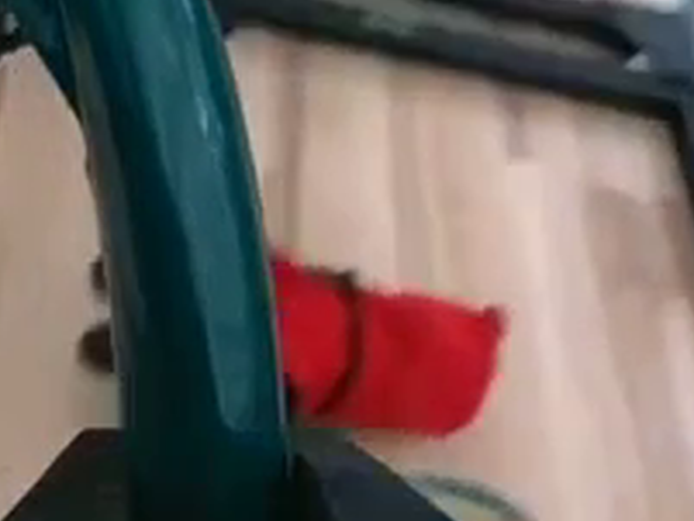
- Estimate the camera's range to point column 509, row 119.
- 66.5 centimeters
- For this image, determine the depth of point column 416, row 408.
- 48.3 centimeters
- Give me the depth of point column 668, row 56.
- 72.0 centimeters
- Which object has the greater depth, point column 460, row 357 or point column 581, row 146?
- point column 581, row 146
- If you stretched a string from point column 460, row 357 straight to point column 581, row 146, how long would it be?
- 23.0 centimeters
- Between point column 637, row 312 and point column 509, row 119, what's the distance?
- 13.0 centimeters
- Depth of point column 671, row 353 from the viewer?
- 60.9 centimeters
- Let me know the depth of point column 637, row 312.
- 61.5 centimeters
